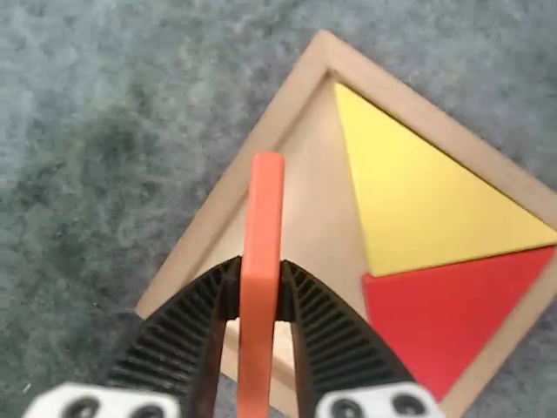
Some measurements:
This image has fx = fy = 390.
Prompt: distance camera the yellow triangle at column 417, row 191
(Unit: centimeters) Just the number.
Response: 14.2

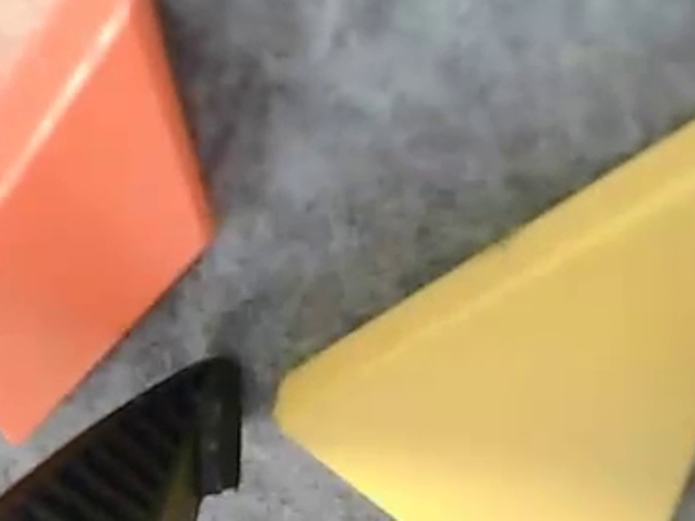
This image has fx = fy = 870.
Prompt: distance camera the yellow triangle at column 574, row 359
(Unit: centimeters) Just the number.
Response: 9.5

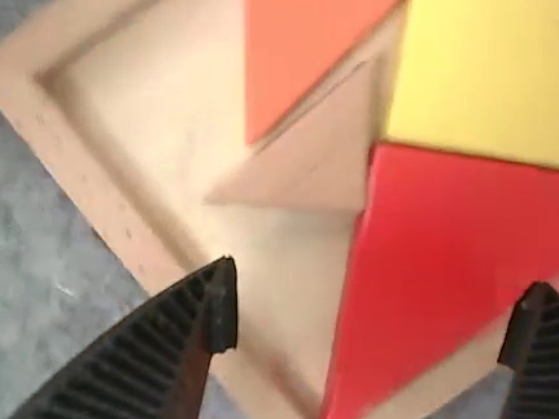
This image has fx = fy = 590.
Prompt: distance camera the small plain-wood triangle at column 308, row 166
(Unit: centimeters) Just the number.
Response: 13.1

